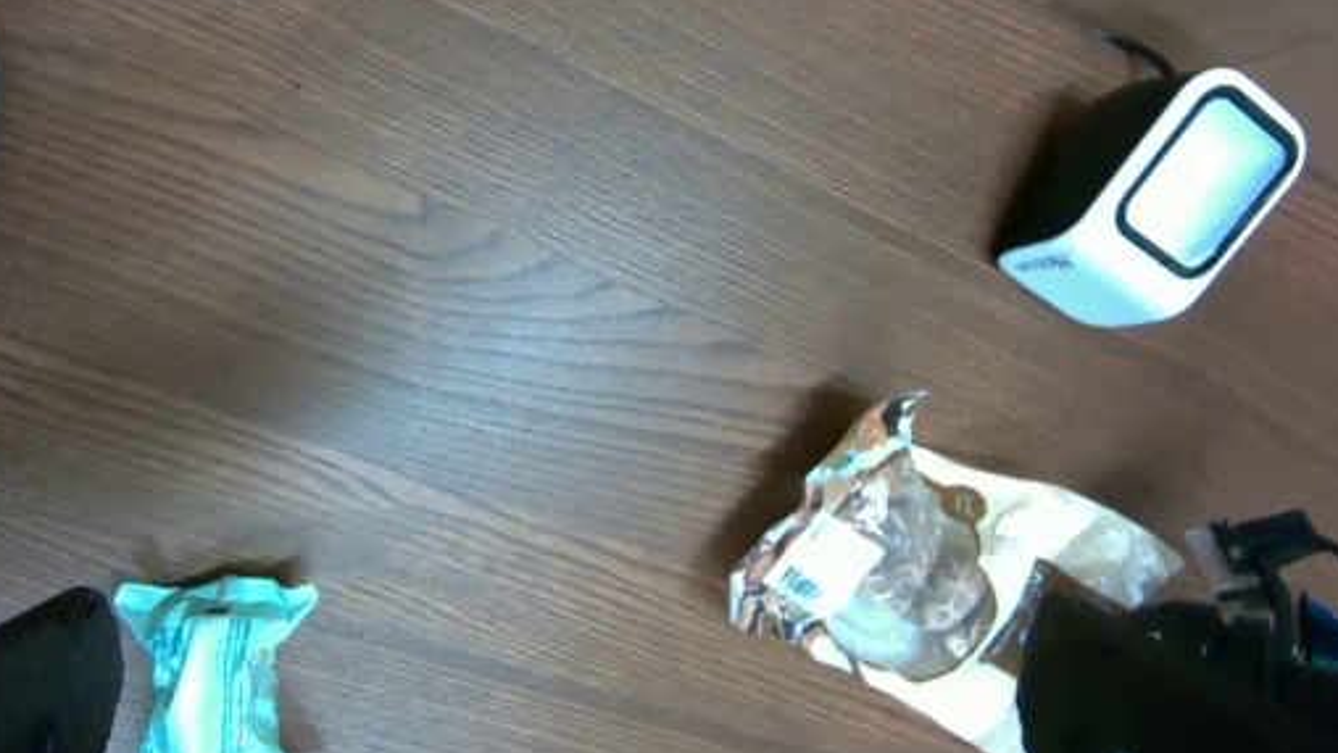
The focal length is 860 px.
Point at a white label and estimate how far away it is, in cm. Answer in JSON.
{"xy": [830, 559], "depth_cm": 40.4}
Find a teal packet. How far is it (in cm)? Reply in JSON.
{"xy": [212, 627], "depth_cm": 34.0}
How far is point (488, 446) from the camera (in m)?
0.41
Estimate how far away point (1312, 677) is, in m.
0.37
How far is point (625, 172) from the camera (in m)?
0.43
